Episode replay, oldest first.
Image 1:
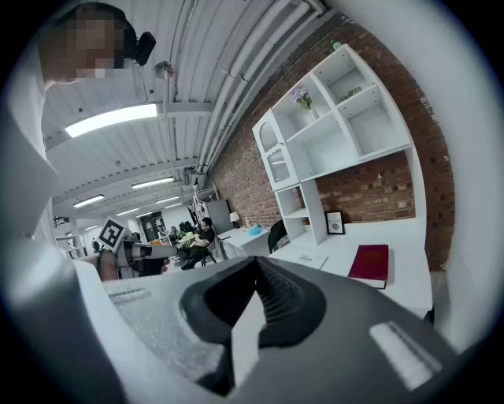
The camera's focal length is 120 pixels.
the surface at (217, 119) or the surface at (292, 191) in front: surface at (292, 191)
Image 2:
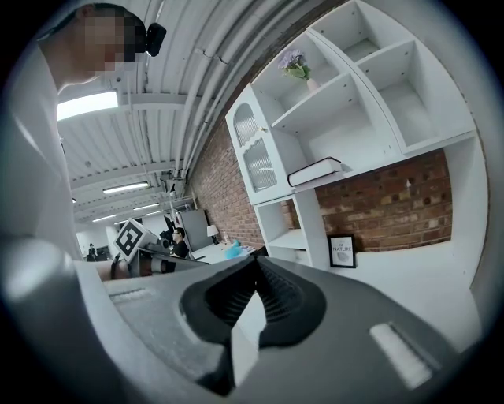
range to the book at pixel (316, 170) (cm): 37.0
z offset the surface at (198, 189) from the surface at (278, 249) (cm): 195.1
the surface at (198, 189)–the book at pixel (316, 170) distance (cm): 280.7
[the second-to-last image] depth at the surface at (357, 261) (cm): 43.7
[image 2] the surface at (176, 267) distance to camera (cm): 16.3
